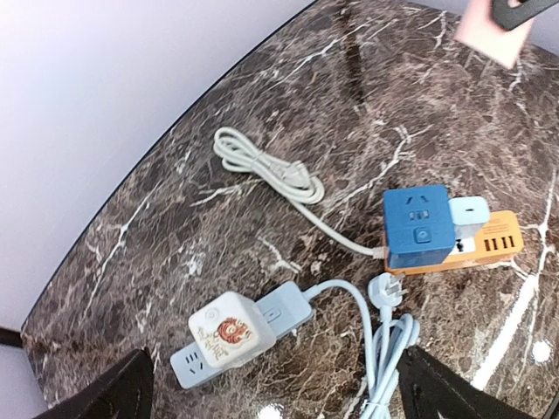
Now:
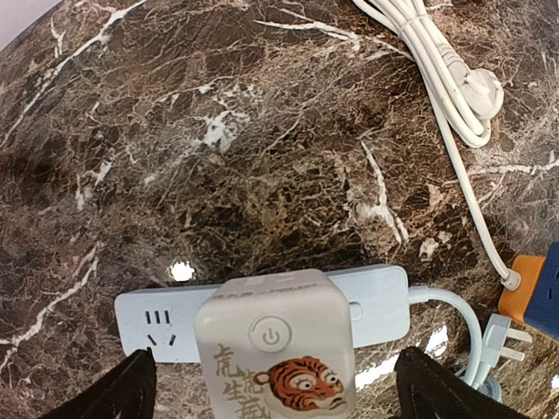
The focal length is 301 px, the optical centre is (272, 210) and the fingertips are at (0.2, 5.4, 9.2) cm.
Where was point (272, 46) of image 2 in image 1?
[202, 214]
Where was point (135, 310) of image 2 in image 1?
[181, 359]
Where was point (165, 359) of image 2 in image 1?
[201, 377]
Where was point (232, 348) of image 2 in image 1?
[202, 326]
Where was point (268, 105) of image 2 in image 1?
[210, 243]
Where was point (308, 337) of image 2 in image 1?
[225, 310]
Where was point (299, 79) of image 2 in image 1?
[219, 224]
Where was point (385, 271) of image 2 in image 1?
[282, 285]
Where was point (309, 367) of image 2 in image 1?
[230, 322]
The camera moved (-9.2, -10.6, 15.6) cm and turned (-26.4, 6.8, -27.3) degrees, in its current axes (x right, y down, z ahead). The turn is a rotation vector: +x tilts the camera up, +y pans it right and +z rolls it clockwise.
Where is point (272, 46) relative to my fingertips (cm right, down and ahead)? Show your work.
Same point in image 1: (202, 214)
Lens distortion: large, but it mostly cancels out here
Without the rotation = (202, 214) rotated by (26.4, -6.8, 27.3) degrees = (195, 18)
Parallax in x = 195 − 272 = -77 px
Pixels from centre = 195 − 272 = -77 px
Depth = (focal length × move right − pixels from centre × move ahead) / parallax = (301 × (-9.2) − (-77) × 15.6) / (-77) = (-2769.2 − (-1201.2)) / (-77) = -1568 / (-77) = 20.4 cm
Right of the camera ≈ 0.0 cm
Down from the camera ≈ -12.4 cm
Offset = (right, down, depth) − fingertips = (0.0, -12.4, 20.4) − (0.2, 5.4, 9.2) = (-0.2, -17.8, 11.2) cm
Between the fingers? no
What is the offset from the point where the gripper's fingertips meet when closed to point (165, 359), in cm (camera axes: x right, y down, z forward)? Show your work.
Same point in image 1: (201, 377)
Lens distortion: large, but it mostly cancels out here
Without the rotation = (201, 377) rotated by (26.4, -6.8, 27.3) degrees = (138, 178)
Parallax in y = 178 − 359 = -181 px
Pixels from centre = 178 − 210 = -32 px
Depth = (focal length × move down − pixels from centre × move ahead) / parallax = (301 × (-10.6) − (-32) × 15.6) / (-181) = (-3190.6 − (-499.2)) / (-181) = -2691.4 / (-181) = 14.9 cm
Right of the camera ≈ -6.1 cm
Down from the camera ≈ 8.5 cm
Offset = (right, down, depth) − fingertips = (-6.1, 8.5, 14.9) − (0.2, 5.4, 9.2) = (-6.3, 3.1, 5.7) cm
Between the fingers? no
